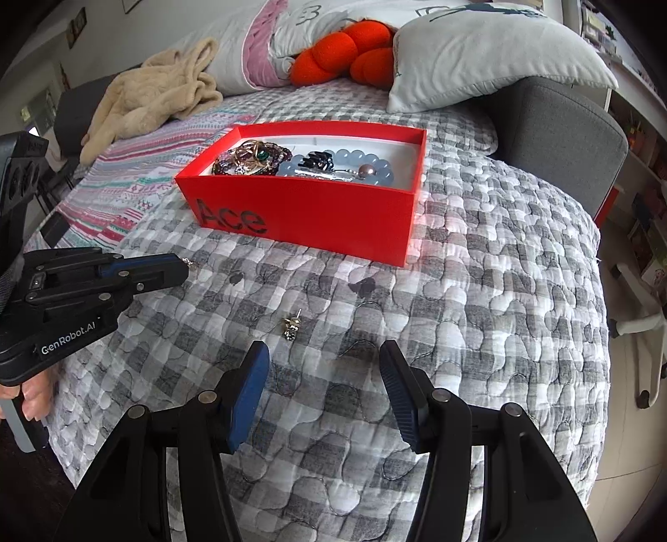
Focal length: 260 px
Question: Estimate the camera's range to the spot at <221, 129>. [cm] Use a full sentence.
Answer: The depth of the spot at <221, 129> is 45.9 centimetres.

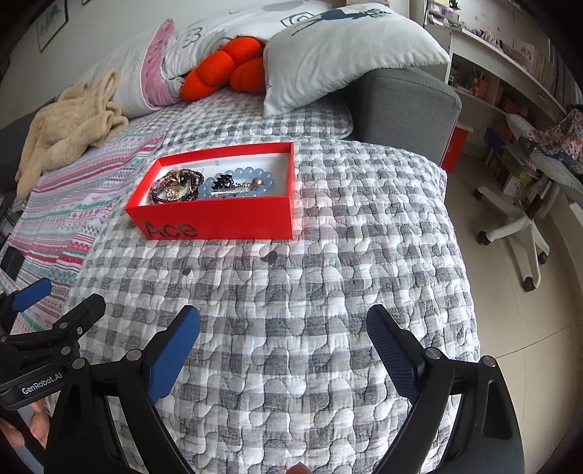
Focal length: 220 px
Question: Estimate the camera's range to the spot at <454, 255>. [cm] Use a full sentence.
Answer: The depth of the spot at <454, 255> is 20.4 centimetres.

